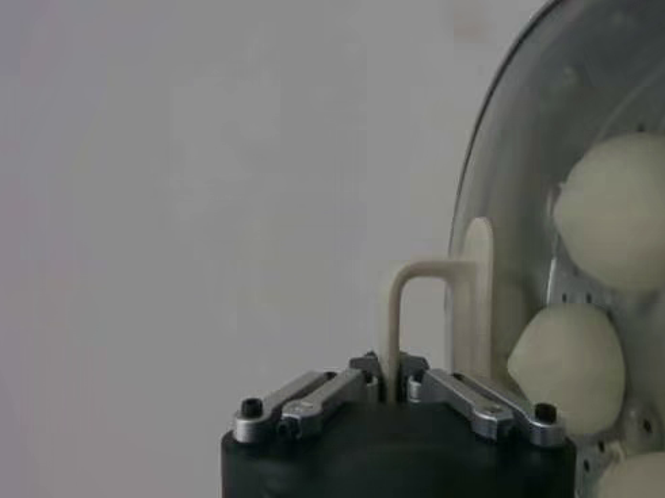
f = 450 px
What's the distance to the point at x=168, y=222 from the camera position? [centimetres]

approx. 55.7 cm

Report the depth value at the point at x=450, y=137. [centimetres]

approx. 52.6 cm

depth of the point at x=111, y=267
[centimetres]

approx. 54.9 cm

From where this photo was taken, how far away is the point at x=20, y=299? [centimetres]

approx. 54.9 cm

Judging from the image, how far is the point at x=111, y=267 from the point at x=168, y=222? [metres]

approx. 0.083 m

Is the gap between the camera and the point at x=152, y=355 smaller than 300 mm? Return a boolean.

false

